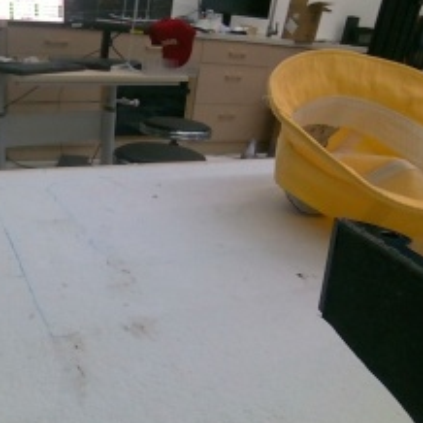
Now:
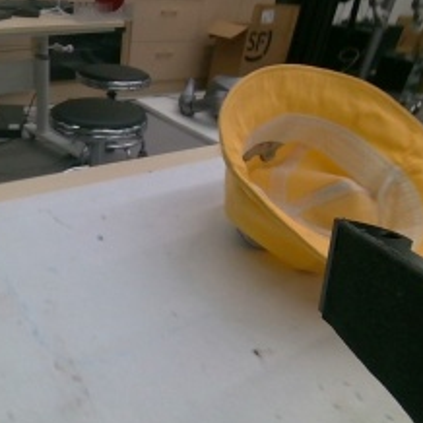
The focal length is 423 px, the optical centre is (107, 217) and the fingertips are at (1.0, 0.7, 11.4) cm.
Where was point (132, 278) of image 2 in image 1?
[182, 221]
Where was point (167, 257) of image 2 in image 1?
[217, 212]
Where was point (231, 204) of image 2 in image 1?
[280, 165]
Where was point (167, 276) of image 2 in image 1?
[215, 223]
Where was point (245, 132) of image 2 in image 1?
[295, 103]
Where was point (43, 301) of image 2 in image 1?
[101, 226]
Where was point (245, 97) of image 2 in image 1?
[295, 72]
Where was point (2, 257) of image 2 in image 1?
[65, 199]
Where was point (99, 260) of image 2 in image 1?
[153, 208]
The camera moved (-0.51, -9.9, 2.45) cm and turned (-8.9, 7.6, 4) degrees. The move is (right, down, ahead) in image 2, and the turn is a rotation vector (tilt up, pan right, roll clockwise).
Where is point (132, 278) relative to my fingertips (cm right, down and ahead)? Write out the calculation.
In image 1: (182, 221)
Lens distortion: small
Corrected for the turn = (182, 221) rotated by (8.9, -7.6, -4) degrees = (123, 152)
Parallax in y = 152 - 278 = -126 px
Pixels from centre = 152 - 217 = -65 px
Depth = (focal length * move down - pixels from centre * move ahead) / parallax = (423 * (-9.9) - (-65) * 2.45) / (-126) = (-4187.7 - (-159.25)) / (-126) = -4028.45 / (-126) = 32.0 cm
Right of the camera = (x - centre x) * depth / focal length = (132 - 107) * 32.0 / 423 = 1.9 cm
Down from the camera = (y - centre y) * depth / focal length = (278 - 217) * 32.0 / 423 = 4.6 cm
Offset = (right, down, depth) - fingertips = (1.9, 4.6, 32.0) - (1.0, 0.7, 11.4) = (0.9, 3.9, 20.6) cm
Is that point where the fingertips would close? no
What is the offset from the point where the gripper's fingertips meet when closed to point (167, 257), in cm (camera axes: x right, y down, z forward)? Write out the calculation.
In image 1: (217, 212)
Lens distortion: small
Corrected for the turn = (217, 212) rotated by (8.9, -7.6, -4) degrees = (157, 141)
Parallax in y = 141 - 257 = -116 px
Pixels from centre = 141 - 217 = -76 px
Depth = (focal length * move down - pixels from centre * move ahead) / parallax = (423 * (-9.9) - (-76) * 2.45) / (-116) = (-4187.7 - (-186.2)) / (-116) = -4001.5 / (-116) = 34.5 cm
Right of the camera = (x - centre x) * depth / focal length = (167 - 107) * 34.5 / 423 = 4.9 cm
Down from the camera = (y - centre y) * depth / focal length = (257 - 217) * 34.5 / 423 = 3.3 cm
Offset = (right, down, depth) - fingertips = (4.9, 3.3, 34.5) - (1.0, 0.7, 11.4) = (3.9, 2.6, 23.1) cm
Is that point where the fingertips would close? no
